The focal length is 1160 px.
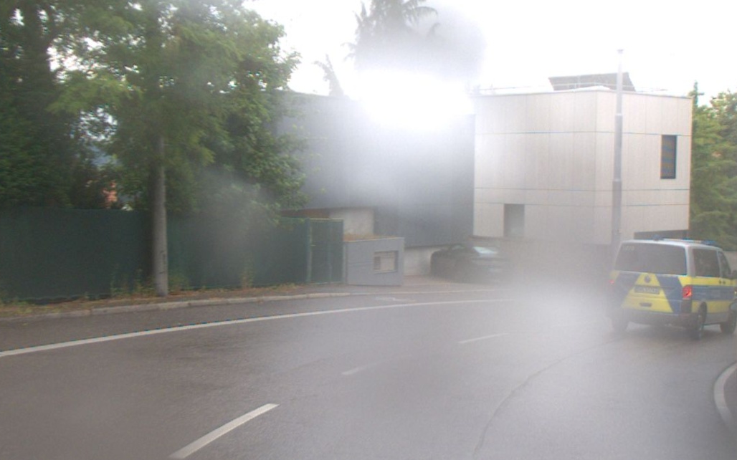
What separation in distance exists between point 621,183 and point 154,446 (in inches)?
1489

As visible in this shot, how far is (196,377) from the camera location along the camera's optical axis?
42.1 ft

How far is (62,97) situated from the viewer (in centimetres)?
2120

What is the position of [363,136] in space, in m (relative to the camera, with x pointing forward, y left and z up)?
(39.67, 0.16, 3.05)

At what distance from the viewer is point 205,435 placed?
30.1 feet

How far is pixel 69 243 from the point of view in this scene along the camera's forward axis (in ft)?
73.2

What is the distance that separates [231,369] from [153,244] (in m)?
11.8

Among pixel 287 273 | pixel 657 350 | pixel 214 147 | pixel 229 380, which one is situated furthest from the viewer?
pixel 287 273

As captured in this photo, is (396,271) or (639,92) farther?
(639,92)

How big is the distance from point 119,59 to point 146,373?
861 cm

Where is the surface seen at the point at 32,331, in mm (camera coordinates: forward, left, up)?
(16994, 5000, -1438)

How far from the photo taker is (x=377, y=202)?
40331 millimetres

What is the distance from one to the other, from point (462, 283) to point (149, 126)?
15.2 m

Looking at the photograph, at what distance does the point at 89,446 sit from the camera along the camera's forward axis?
8.42 meters

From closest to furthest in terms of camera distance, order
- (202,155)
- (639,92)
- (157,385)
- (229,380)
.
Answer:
(157,385) → (229,380) → (202,155) → (639,92)

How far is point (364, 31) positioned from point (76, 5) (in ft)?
131

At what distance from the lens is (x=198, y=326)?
63.7 feet

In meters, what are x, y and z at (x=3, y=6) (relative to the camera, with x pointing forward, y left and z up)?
(23.67, 7.54, 4.41)

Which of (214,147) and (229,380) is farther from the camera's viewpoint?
(214,147)

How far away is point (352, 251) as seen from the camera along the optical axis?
109 feet

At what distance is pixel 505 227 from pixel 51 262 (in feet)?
101

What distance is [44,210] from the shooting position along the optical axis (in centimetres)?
2165

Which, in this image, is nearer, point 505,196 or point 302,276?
point 302,276
